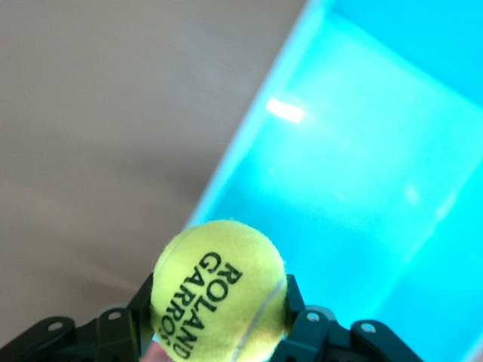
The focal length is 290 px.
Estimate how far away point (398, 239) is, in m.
0.313
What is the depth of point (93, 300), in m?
0.318
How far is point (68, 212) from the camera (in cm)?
30.0
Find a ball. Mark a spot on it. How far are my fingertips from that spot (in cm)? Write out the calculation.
Where the fingertips would meet: pixel (224, 288), depth ≈ 16.4 cm
Ball: pixel (219, 294), depth ≈ 11.4 cm
Forward = object depth − fingertip depth = 11.4 − 16.4 = -5.0 cm
Right of the fingertips ≈ 0.1 cm
Down from the fingertips ≈ -1.6 cm
Straight-line distance = √(forward² + right² + down²) = √((-5.0)² + 0.1² + (-1.6)²) = 5.3 cm
